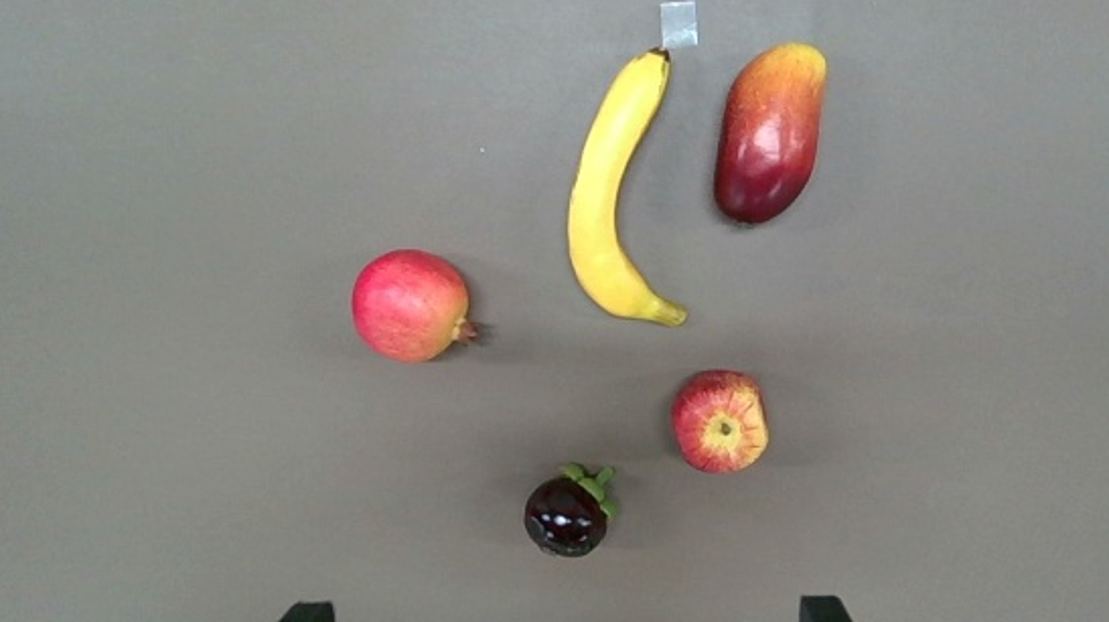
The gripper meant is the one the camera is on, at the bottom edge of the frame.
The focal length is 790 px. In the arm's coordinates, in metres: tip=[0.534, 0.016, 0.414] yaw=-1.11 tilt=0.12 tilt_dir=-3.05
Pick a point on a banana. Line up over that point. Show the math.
Banana: pixel (609, 276)
Spot straight below the gripper: (632, 296)
Error right in the picture ≈ -0.015 m
Error up in the picture ≈ 0.015 m
Picture right, in the arm's axes = (cos(yaw), sin(yaw)) = (cos(-1.11), sin(-1.11)) = (0.445, -0.896)
Picture up, in the arm's axes = (-sin(yaw), cos(yaw)) = (0.896, 0.445)
Move = error right · picture right + error up · picture up = -0.015 · (0.445, -0.896) + 0.015 · (0.896, 0.445) = (0.007, 0.020) m
New position = tip + move = (0.534, 0.016) + (0.007, 0.020) = (0.541, 0.036) m
Distance to move = √(0.007² + 0.020²) = 0.021 m
Lined up to begin with (within 0.02 m)? 0.021 ≥ 0.02, so no
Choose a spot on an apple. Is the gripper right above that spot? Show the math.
Apple: pixel (718, 414)
Spot straight below the gripper: (632, 296)
Error right in the picture ≈ 0.058 m
Error up in the picture ≈ -0.076 m
Picture right, in the arm's axes = (cos(yaw), sin(yaw)) = (cos(-1.11), sin(-1.11)) = (0.445, -0.896)
Picture up, in the arm's axes = (-sin(yaw), cos(yaw)) = (0.896, 0.445)
Move = error right · picture right + error up · picture up = 0.058 · (0.445, -0.896) + (-0.076) · (0.896, 0.445) = (-0.042, -0.086) m
New position = tip + move = (0.534, 0.016) + (-0.042, -0.086) = (0.492, -0.070) m
Distance to move = √((-0.042)² + (-0.086)²) = 0.096 m
Lined up (within 0.02 m)? 0.096 ≥ 0.02, so no
